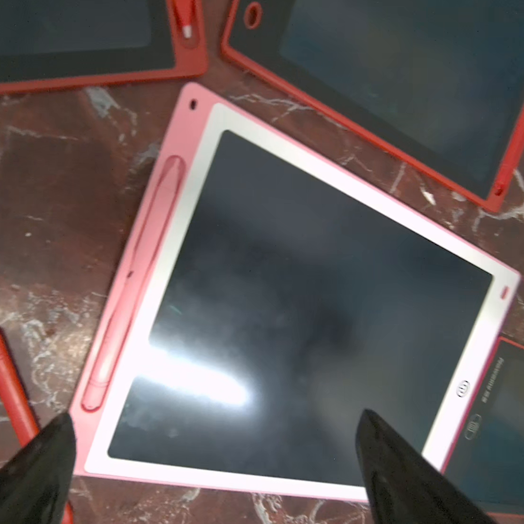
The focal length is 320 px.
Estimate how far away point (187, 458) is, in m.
0.18
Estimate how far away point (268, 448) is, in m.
0.20
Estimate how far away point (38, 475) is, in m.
0.07
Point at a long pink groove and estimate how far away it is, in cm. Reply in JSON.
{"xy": [135, 286], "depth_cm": 15.5}
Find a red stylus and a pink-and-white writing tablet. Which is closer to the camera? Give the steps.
Red stylus: at (7, 384), depth ≈ 14.3 cm
Pink-and-white writing tablet: at (312, 276), depth ≈ 18.5 cm
Depths: 14.3 < 18.5
Answer: red stylus
